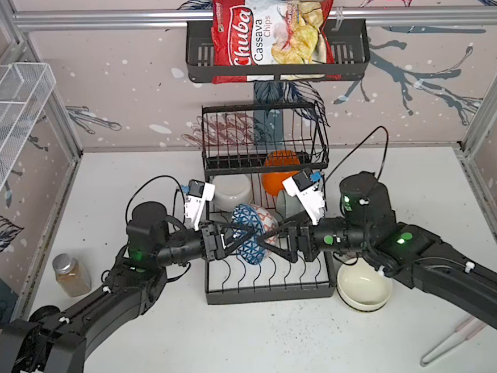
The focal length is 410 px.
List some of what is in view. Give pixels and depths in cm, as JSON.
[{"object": "red cassava chips bag", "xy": [271, 40], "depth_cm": 88.7}, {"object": "small jar with brown contents", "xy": [65, 266], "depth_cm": 86.0}]
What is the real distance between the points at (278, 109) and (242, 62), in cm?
29.2
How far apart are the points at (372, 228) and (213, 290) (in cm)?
44.4
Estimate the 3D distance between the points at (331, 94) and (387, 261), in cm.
66.9
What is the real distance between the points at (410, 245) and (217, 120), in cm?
72.3
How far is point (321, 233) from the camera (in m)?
0.68
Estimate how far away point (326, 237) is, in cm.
67.1
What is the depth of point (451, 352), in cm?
84.9
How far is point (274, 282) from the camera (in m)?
0.94
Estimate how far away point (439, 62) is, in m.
1.07
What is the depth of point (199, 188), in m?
0.75
